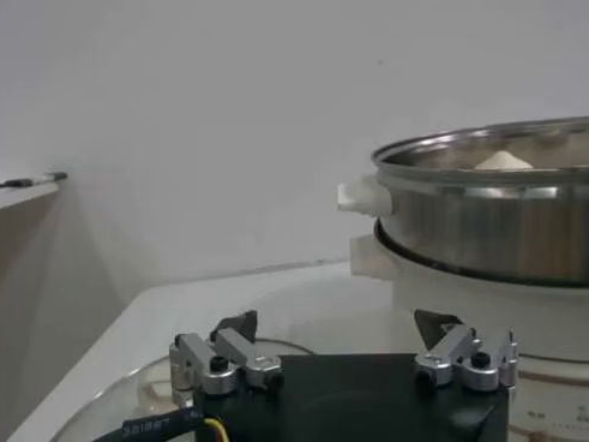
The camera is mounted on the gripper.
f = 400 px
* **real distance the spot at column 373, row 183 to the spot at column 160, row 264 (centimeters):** 50.9
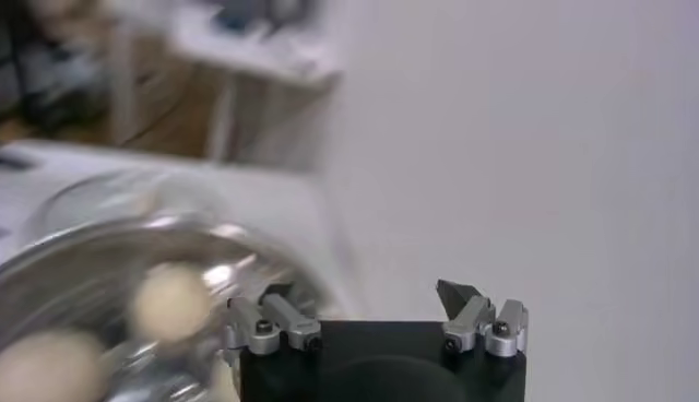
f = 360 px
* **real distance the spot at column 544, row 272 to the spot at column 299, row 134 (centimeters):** 82.4
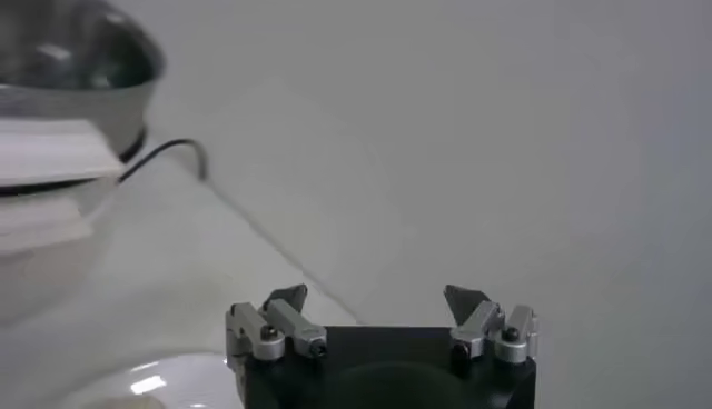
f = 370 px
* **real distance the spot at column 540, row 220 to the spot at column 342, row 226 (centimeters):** 24.3
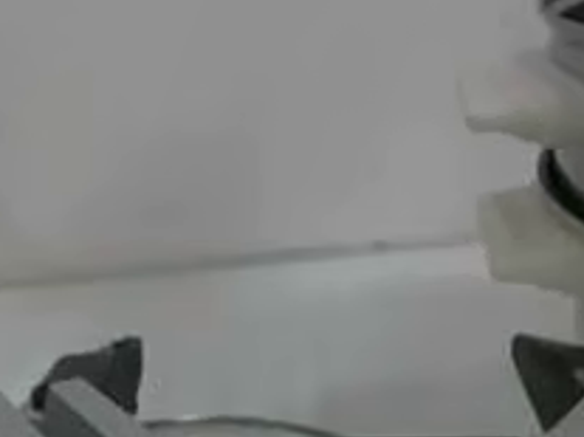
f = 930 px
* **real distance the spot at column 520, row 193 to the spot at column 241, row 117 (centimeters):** 33.3
